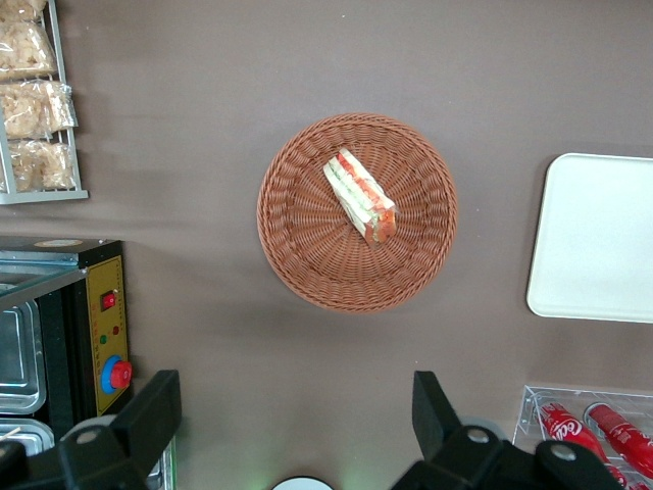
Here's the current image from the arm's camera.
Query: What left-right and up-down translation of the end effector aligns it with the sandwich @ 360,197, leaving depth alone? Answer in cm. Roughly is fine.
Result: right 5 cm; up 6 cm
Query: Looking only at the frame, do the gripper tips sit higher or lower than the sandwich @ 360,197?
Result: lower
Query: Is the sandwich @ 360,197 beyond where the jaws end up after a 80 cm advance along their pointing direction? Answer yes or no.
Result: no
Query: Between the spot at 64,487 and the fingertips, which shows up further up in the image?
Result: the fingertips
